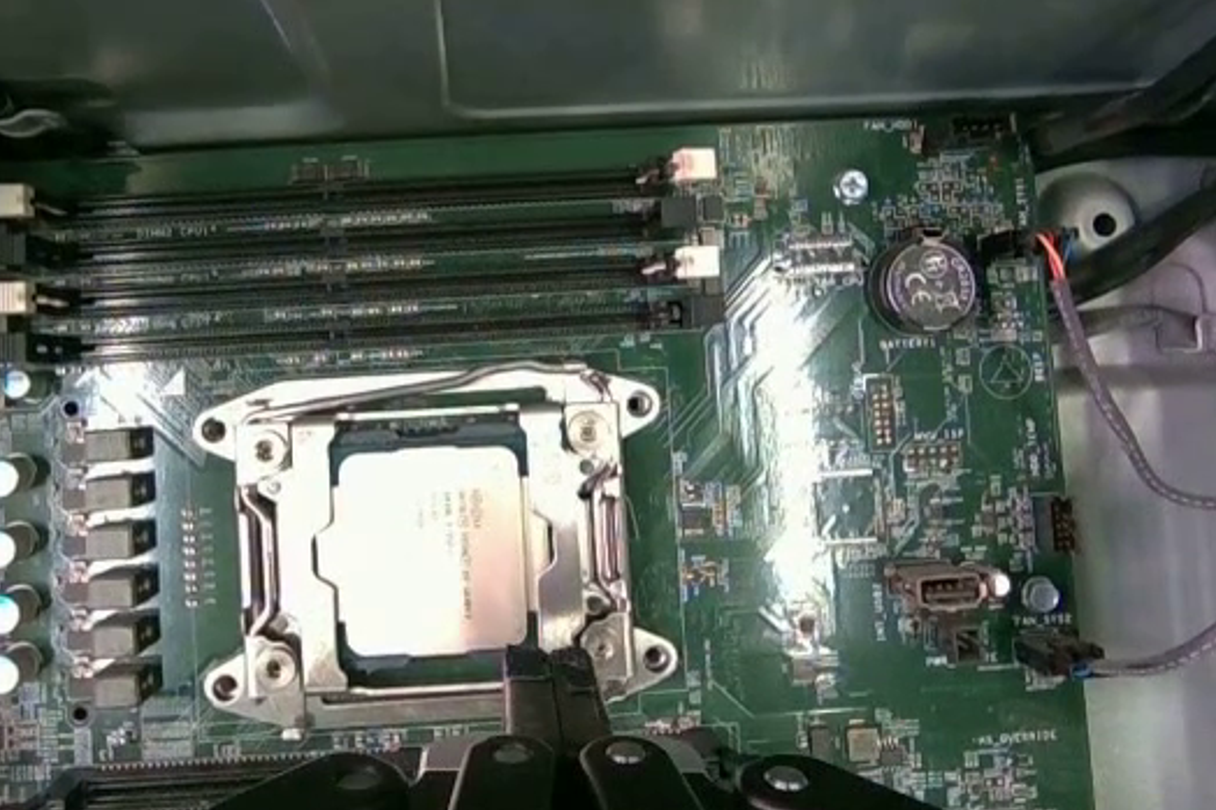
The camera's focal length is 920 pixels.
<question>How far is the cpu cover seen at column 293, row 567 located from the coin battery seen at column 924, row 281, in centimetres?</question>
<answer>about 15.2 cm</answer>
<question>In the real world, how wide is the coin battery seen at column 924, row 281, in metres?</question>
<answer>about 0.024 m</answer>
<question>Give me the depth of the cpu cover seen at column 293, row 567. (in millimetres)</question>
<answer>about 196 mm</answer>
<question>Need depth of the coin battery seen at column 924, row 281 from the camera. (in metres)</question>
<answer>about 0.203 m</answer>
